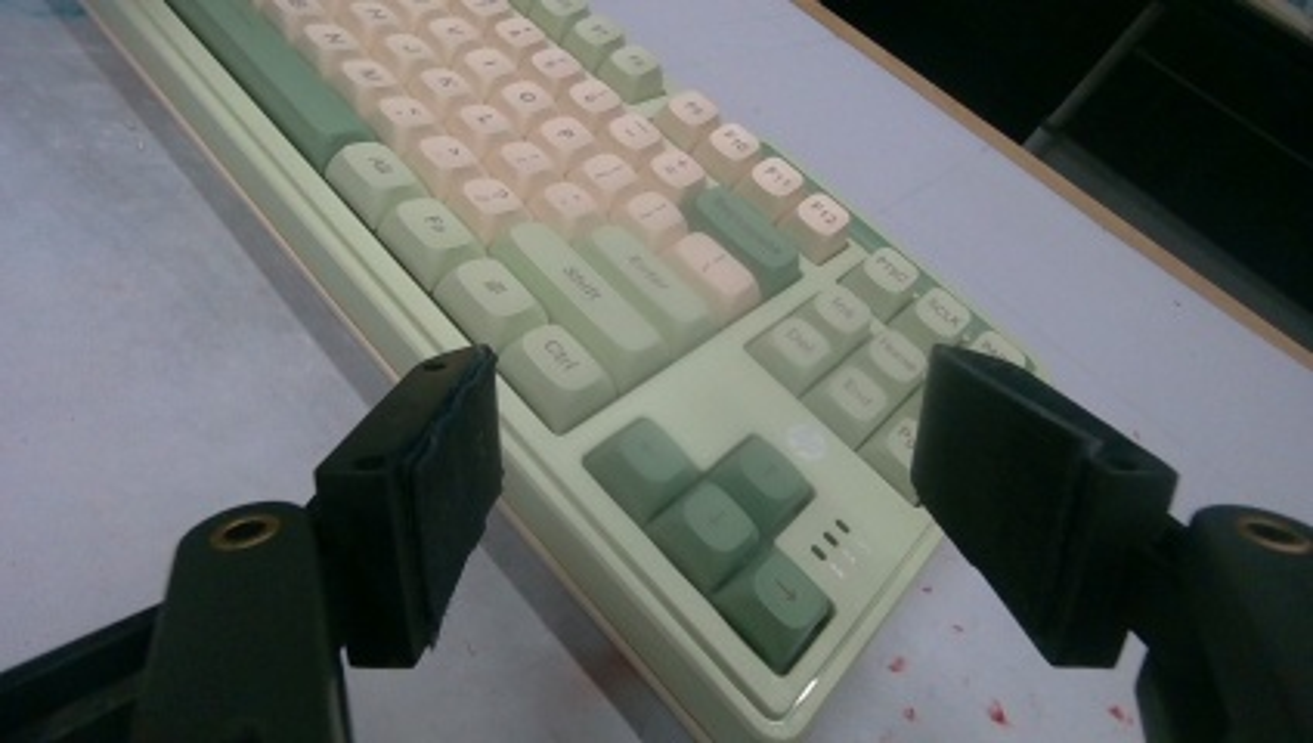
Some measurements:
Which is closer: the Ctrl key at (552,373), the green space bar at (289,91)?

The Ctrl key

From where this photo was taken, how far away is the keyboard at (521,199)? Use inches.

Approximately 7.1 inches

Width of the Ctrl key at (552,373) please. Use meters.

Approximately 0.022 meters

